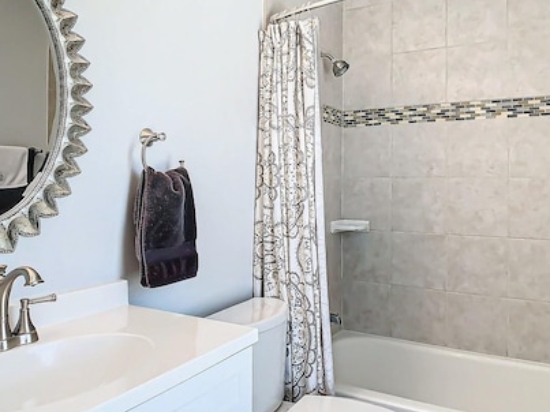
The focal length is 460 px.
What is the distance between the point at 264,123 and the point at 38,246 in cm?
107

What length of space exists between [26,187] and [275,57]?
45.9 inches

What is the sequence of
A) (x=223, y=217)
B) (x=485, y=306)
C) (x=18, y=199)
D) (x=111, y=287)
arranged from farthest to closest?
(x=485, y=306)
(x=223, y=217)
(x=111, y=287)
(x=18, y=199)

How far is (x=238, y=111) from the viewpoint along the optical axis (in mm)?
1908

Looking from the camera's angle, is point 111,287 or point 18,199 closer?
point 18,199

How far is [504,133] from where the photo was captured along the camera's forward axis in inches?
90.6

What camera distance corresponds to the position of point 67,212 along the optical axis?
1259 mm

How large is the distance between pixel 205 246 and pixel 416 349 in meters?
1.41

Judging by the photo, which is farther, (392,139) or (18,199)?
(392,139)

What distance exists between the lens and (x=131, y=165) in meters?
1.44

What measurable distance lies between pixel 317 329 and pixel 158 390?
3.73ft

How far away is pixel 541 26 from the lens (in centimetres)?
221

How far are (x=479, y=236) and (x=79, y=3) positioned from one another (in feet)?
6.75

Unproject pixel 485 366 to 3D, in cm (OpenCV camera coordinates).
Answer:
(107, 81, 231)

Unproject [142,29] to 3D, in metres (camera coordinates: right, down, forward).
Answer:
(-0.41, -0.55, 1.47)

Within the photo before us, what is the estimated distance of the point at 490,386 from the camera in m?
2.28

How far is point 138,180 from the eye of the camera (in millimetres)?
1457

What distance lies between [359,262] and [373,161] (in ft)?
1.96

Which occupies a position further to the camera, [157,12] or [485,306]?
[485,306]

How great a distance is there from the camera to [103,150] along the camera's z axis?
53.2 inches

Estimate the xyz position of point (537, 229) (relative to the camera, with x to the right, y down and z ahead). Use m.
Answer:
(1.30, 0.12, 2.24)

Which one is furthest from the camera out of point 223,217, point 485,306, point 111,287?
point 485,306

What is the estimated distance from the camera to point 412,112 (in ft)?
8.31
